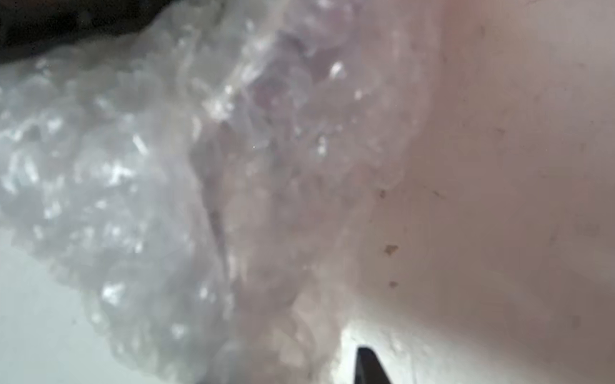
Q1. Looking at this photo, would you say the spot at 586,0 is nearer to the camera than the spot at 41,115?
Options: Yes | No
A1. No

Q2. depth check: the spot at 586,143 beyond the spot at 211,352?
Options: No | Yes
A2. Yes

Q3. which is nearer, the spot at 606,13 or the spot at 428,368
Options: the spot at 428,368 | the spot at 606,13
A3. the spot at 606,13

Q4. 4 in — is the spot at 546,221 closer than that to the camera?
Options: No | Yes
A4. No

Q5. I'm wondering how far the spot at 428,368 is from the spot at 211,352. A rough figure will do.
A5. 3 in

